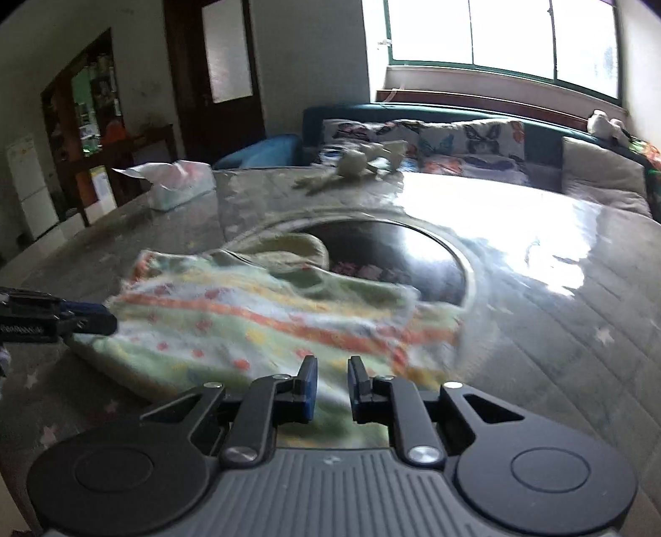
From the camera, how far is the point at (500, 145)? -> ~1.386 metres.
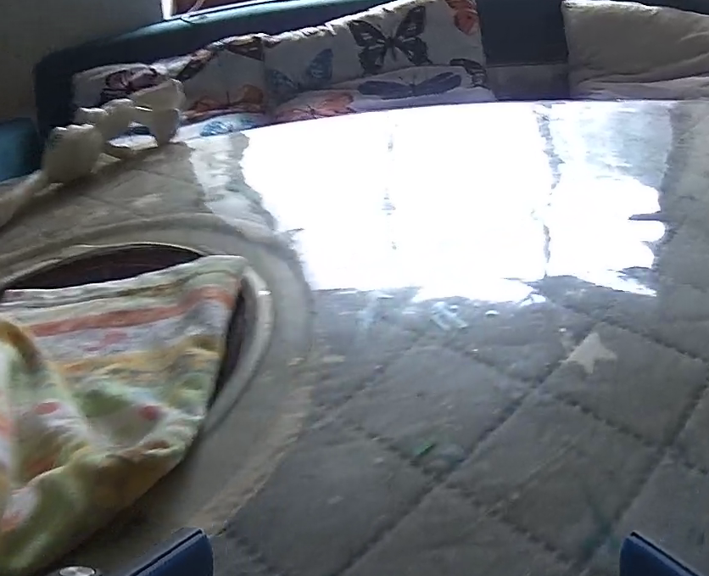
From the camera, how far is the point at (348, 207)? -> ~0.375 metres.
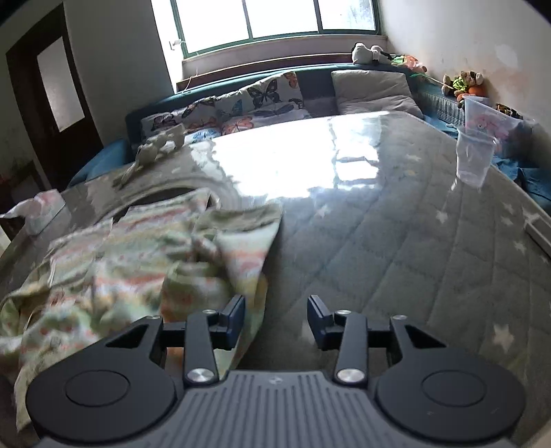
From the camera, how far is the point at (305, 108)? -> ~1.622 metres.
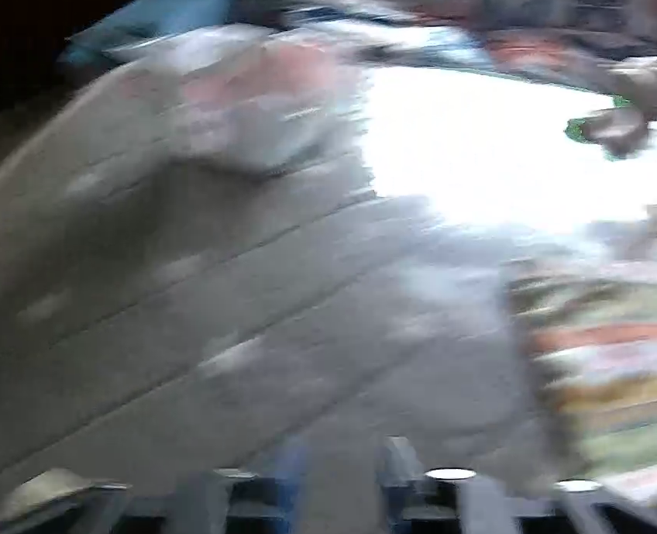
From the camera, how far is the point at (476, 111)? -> ~0.468 metres.
